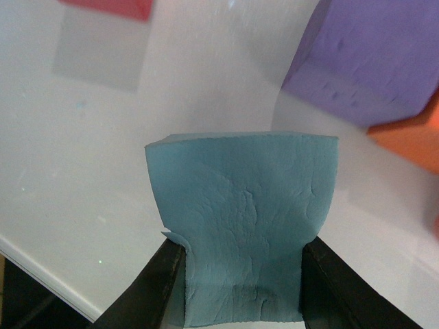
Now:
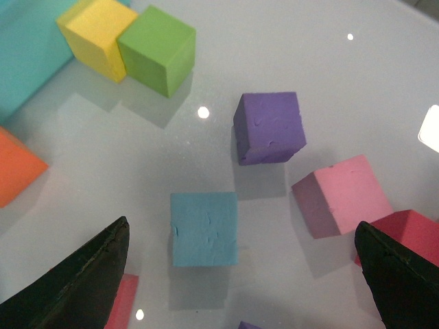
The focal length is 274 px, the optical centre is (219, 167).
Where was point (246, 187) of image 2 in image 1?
out of view
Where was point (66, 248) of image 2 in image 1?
out of view
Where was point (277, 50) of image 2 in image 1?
out of view
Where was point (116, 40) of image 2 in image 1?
out of view
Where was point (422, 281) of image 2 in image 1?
on the gripper
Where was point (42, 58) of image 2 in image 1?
out of view
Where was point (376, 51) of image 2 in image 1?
out of view
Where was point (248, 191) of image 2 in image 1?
out of view
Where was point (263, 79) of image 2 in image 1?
out of view
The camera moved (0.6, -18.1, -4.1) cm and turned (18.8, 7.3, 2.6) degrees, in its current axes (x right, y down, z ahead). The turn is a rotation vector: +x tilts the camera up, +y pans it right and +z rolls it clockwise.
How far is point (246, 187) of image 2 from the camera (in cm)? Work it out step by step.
In image 1: out of view, so can't triangulate
Depth: about 29.2 cm
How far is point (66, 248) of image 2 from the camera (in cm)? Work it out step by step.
In image 1: out of view, so can't triangulate
Depth: about 25.1 cm
